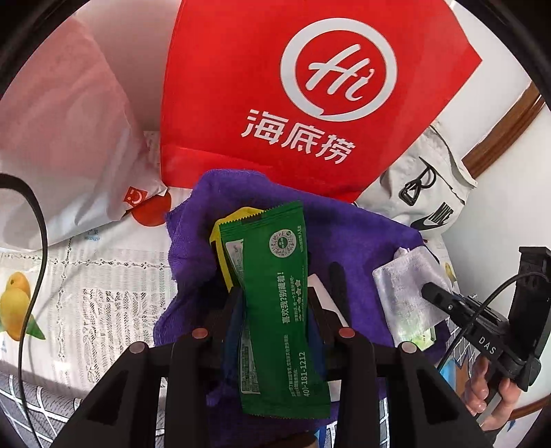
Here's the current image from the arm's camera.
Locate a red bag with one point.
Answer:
[262, 93]
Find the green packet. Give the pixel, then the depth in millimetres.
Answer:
[279, 303], 107 mm
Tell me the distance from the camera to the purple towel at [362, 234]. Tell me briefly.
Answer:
259 mm or so.
